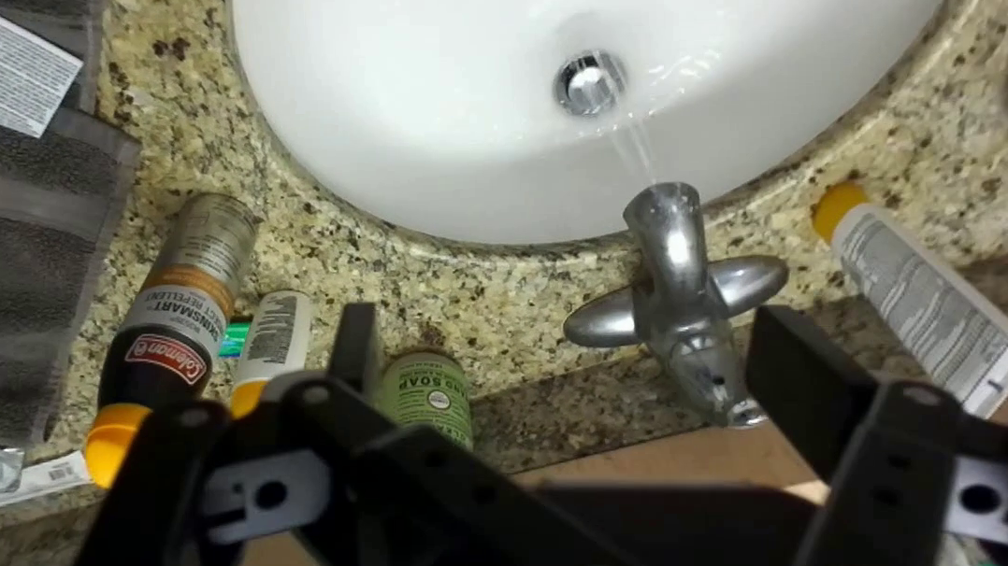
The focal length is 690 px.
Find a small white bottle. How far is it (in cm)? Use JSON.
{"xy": [276, 336], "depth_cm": 45.2}
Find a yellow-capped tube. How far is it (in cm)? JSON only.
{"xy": [916, 290], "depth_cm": 37.1}
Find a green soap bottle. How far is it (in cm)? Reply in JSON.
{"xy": [431, 398], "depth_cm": 48.4}
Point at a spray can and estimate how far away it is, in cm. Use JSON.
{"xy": [179, 309], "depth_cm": 35.7}
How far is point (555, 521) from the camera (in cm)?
7.8
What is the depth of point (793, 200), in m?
0.451
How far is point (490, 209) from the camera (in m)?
0.485
